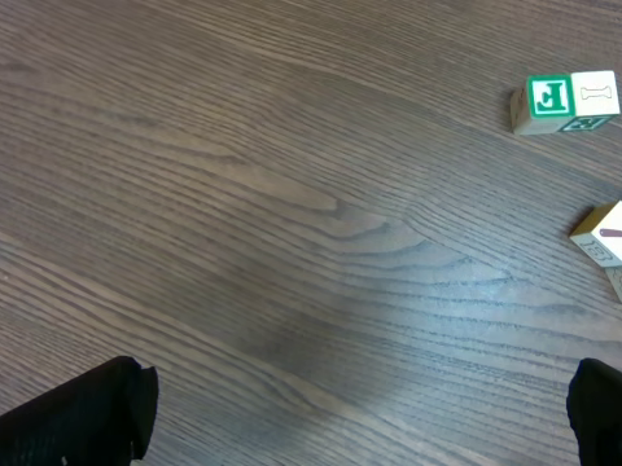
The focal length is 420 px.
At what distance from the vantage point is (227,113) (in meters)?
0.316

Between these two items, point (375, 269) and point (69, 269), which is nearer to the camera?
point (375, 269)

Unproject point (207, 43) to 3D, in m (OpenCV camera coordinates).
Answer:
(-0.077, -0.144, 0.326)

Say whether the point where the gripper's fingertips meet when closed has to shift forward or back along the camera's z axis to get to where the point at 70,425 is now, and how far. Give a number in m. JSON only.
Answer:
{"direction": "back", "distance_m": 0.019}

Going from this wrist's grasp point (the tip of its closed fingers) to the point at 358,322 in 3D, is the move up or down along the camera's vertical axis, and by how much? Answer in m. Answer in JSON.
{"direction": "down", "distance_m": 0.028}

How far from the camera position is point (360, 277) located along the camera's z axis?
291mm

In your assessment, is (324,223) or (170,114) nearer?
(324,223)

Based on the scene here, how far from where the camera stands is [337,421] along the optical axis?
0.916 feet

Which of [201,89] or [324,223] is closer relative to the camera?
[324,223]

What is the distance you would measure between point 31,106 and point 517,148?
0.362 metres

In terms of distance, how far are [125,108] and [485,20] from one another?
279 millimetres

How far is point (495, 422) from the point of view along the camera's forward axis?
26.9 cm

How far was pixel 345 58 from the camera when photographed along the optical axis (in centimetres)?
31.4

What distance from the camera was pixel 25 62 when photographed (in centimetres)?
33.8

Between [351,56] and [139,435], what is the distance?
289mm

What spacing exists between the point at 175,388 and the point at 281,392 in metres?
0.073

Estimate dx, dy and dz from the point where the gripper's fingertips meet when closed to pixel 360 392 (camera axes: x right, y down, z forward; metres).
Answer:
(0.027, 0.074, 0.185)

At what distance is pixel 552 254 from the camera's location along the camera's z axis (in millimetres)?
280

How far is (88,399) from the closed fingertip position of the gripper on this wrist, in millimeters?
50

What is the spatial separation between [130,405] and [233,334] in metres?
0.204

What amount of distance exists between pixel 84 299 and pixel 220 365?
108 millimetres

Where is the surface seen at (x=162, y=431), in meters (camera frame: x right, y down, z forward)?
(-0.099, 0.134, 0.290)

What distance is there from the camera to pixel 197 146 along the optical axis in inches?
12.39

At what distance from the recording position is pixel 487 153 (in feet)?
0.964

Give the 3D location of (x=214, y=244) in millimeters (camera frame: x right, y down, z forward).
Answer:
(-67, 8, 304)
